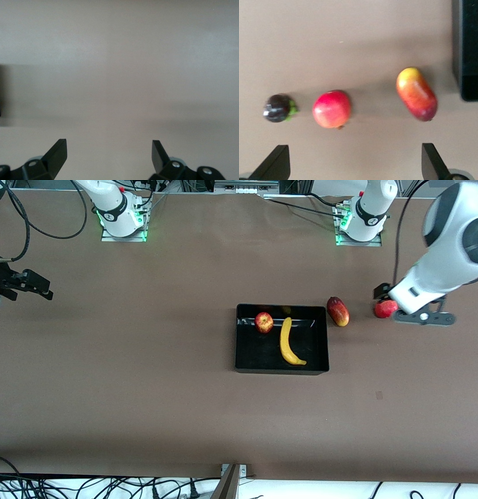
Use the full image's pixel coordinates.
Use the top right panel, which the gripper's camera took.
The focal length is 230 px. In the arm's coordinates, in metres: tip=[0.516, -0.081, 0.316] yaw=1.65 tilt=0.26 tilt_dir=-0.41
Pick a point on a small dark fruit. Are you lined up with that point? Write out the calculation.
Small dark fruit: pixel (278, 108)
Going straight down, the gripper lands at: (385, 44)
Error right in the picture ≈ -0.228 m
Error up in the picture ≈ -0.127 m
Picture right, in the arm's axes = (cos(yaw), sin(yaw)) = (cos(1.65), sin(1.65)) = (-0.079, 0.997)
Picture up, in the arm's axes = (-sin(yaw), cos(yaw)) = (-0.997, -0.079)
Move = error right × picture right + error up × picture up = -0.228 × (-0.079, 0.997) + (-0.127) × (-0.997, -0.079) = (0.145, -0.217) m
Target = tip + move = (0.516, -0.081) + (0.145, -0.217) = (0.661, -0.298) m
Length of the move = √(0.145² + (-0.217)²) = 0.261 m
Lined up (within 0.02 m)? 0.261 ≥ 0.02, so no
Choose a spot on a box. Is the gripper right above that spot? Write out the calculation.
Box: pixel (456, 38)
Going straight down, the gripper lands at: (385, 44)
Error right in the picture ≈ 0.134 m
Error up in the picture ≈ 0.022 m
Picture right, in the arm's axes = (cos(yaw), sin(yaw)) = (cos(1.65), sin(1.65)) = (-0.079, 0.997)
Picture up, in the arm's axes = (-sin(yaw), cos(yaw)) = (-0.997, -0.079)
Move = error right × picture right + error up × picture up = 0.134 × (-0.079, 0.997) + 0.022 × (-0.997, -0.079) = (-0.033, 0.132) m
Target = tip + move = (0.516, -0.081) + (-0.033, 0.132) = (0.483, 0.051) m
Length of the move = √((-0.033)² + 0.132²) = 0.136 m
Lined up (within 0.02 m)? 0.136 ≥ 0.02, so no
